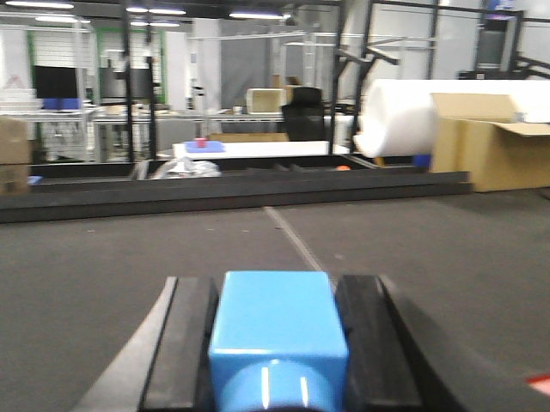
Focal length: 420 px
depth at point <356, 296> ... 10 cm
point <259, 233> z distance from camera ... 107 cm
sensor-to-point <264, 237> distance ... 105 cm
